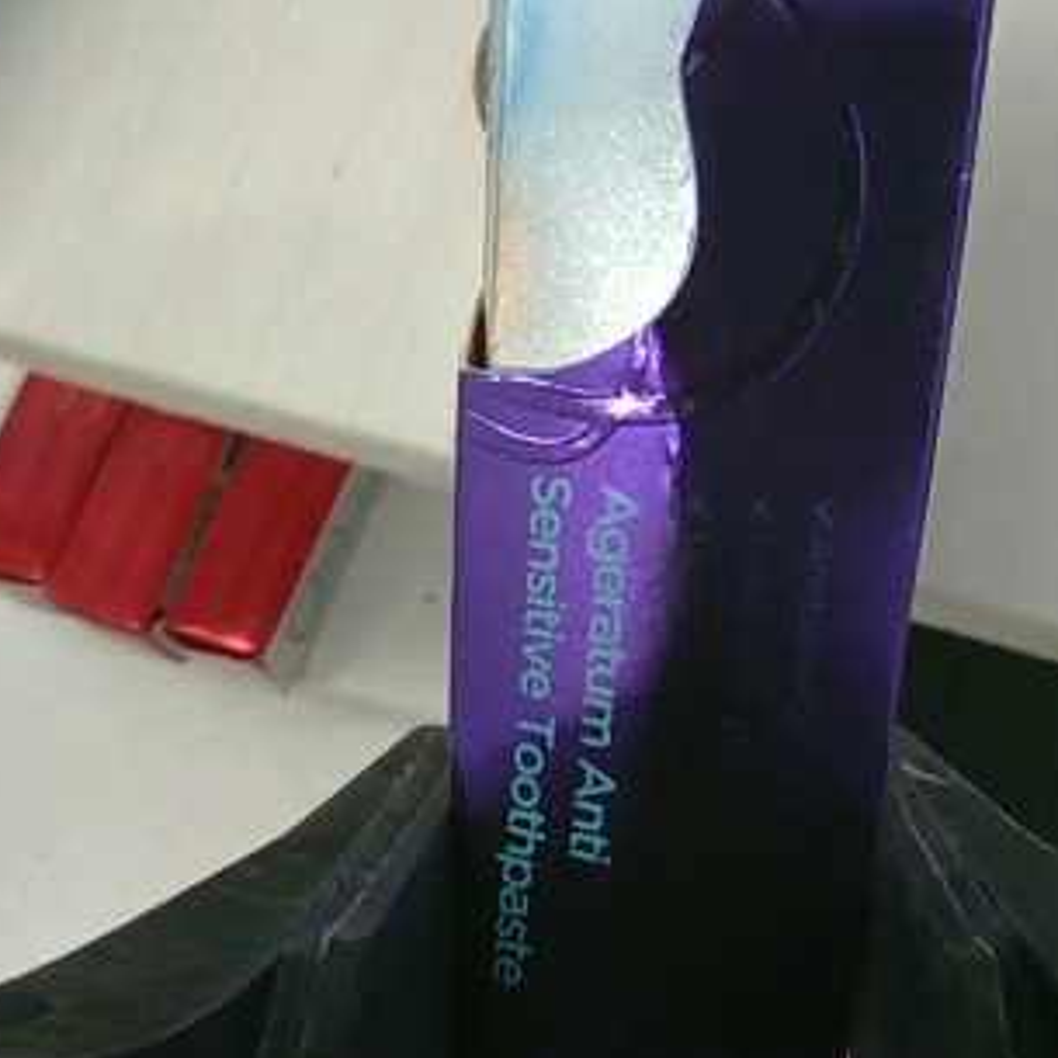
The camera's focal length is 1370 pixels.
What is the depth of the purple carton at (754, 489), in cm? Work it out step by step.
Actual size ≈ 3.8 cm
Edge pixels: (458, 472), (922, 499)
Apparent size = √((922 - 458)² + (499 - 472)²) = 465 px
Depth = focal length · actual size / apparent size = 1370 · 3.8 / 465 = 11.2 cm
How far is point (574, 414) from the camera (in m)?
0.11
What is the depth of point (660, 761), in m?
0.12
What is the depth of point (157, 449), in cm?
48.0
